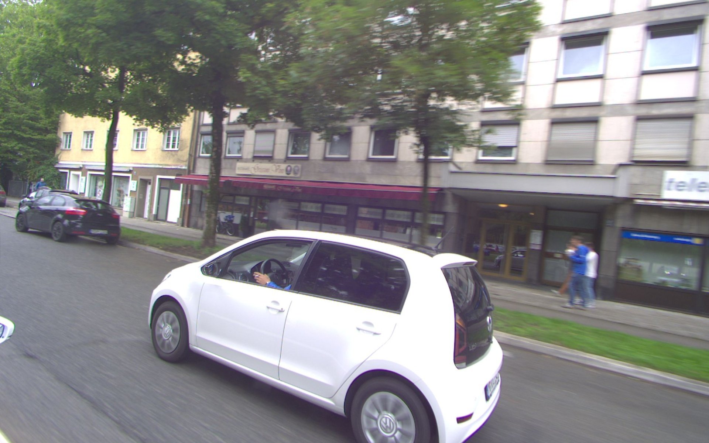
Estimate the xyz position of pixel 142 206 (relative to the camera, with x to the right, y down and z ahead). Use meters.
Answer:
(-14.49, -1.64, 24.72)

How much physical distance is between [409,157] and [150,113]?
1032cm

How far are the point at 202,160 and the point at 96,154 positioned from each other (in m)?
12.3

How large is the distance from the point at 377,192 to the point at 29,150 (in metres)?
31.3

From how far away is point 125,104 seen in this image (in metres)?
14.4

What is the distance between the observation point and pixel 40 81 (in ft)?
47.7

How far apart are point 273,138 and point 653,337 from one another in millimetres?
16620

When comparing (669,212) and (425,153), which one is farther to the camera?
(669,212)

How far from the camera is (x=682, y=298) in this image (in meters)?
10.6

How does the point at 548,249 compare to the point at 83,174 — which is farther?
the point at 83,174

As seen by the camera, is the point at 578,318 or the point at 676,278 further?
the point at 676,278

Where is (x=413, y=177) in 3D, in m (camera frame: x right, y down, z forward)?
(2.34, -2.11, 14.78)

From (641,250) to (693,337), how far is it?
198 inches

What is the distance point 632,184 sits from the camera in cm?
1121

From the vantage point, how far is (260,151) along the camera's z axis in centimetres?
1909

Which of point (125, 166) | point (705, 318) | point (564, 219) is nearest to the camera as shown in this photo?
point (705, 318)

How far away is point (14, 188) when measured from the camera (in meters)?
35.2

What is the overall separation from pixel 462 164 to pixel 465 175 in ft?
5.27

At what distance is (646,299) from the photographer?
10990mm

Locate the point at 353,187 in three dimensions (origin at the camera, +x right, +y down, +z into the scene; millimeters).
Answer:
(-116, -1770, 15307)

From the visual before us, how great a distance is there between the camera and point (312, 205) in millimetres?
17371

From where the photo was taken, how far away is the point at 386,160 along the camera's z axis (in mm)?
15391

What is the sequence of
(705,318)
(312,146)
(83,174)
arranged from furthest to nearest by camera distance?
1. (83,174)
2. (312,146)
3. (705,318)
